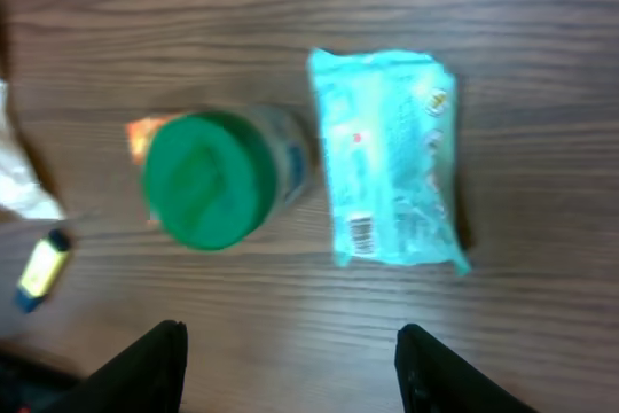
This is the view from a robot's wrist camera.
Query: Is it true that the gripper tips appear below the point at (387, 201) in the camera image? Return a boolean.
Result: True.
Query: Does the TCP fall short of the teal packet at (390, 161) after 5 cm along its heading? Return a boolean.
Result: True
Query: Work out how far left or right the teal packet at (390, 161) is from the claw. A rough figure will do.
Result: Maybe 5 cm right.
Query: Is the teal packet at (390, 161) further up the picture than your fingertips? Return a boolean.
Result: True.
